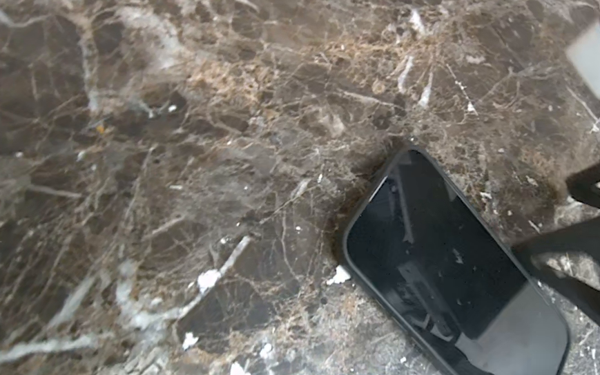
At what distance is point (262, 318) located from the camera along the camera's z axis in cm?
20.3

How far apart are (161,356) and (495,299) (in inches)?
6.76

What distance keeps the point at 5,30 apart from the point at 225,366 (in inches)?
5.88

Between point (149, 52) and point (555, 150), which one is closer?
point (149, 52)

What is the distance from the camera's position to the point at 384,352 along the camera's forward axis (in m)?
0.223

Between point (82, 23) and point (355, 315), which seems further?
point (355, 315)

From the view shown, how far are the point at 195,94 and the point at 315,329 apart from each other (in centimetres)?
11.2

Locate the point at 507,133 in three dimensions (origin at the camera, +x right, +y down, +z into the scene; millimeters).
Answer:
(130, -32, 283)

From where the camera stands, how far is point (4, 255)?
0.562ft

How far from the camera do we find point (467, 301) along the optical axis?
24.0 cm

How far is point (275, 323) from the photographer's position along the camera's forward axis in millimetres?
205

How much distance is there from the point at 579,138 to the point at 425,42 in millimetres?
136

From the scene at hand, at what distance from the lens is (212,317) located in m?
0.195

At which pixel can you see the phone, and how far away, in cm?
[453,280], 23.9 cm

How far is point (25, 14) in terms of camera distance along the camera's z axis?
0.187 meters

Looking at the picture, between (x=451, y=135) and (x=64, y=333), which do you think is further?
(x=451, y=135)

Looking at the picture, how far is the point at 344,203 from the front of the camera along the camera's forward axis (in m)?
0.228

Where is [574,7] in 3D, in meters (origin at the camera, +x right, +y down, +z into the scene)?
(0.211, -0.129, 0.338)
